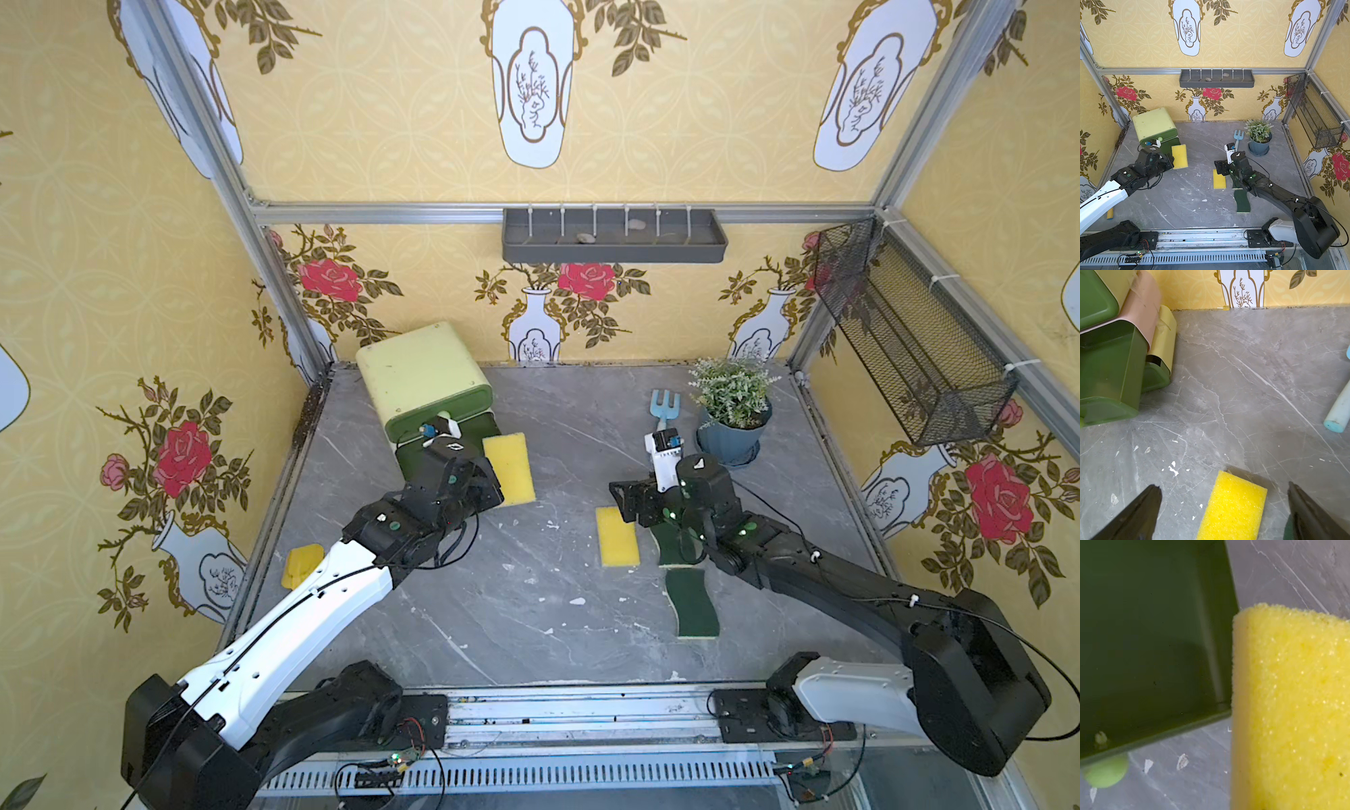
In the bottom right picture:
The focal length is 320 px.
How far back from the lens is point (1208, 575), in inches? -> Around 9.1 inches.
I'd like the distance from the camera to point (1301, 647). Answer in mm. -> Around 97 millimeters.
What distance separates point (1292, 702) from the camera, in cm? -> Around 9.7 centimeters.
